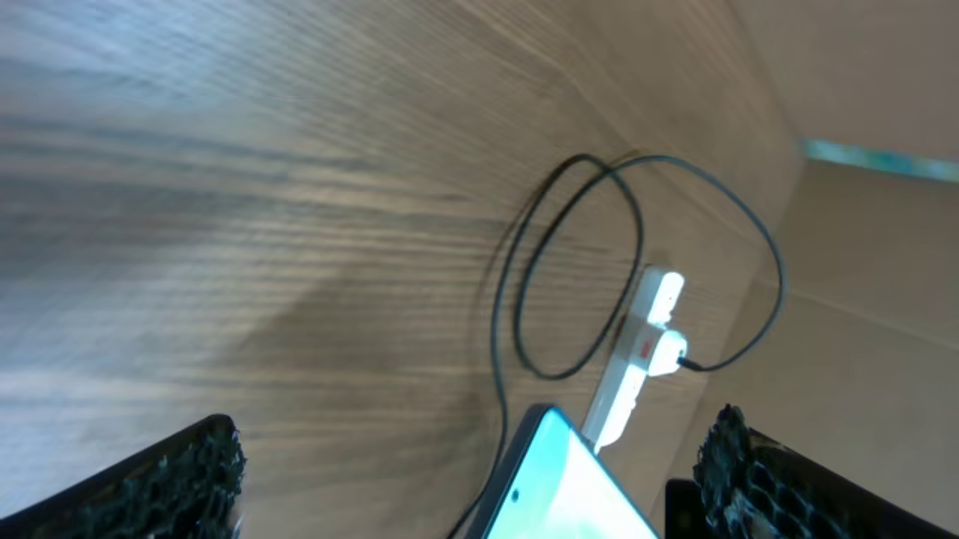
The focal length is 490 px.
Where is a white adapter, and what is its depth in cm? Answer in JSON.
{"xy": [651, 345], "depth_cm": 48.9}
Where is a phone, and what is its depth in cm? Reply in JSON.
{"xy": [555, 496], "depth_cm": 17.2}
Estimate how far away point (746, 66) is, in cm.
52.0
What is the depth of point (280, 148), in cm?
22.1
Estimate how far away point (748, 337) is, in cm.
80.9
